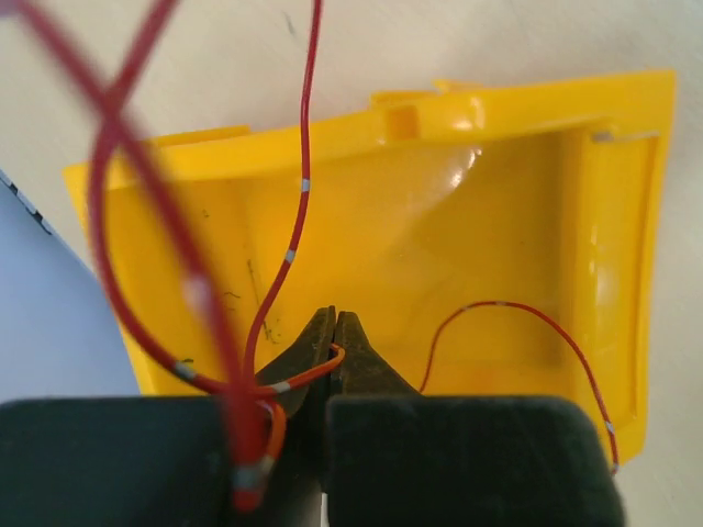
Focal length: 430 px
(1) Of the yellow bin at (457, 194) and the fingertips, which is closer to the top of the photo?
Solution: The yellow bin at (457, 194) is nearer the top of the photo than the fingertips.
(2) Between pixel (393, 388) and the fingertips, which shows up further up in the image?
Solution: In the image, the fingertips appear further up.
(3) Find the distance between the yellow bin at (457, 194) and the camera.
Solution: The depth is 17 centimetres.
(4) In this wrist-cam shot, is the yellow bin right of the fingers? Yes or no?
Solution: Yes.
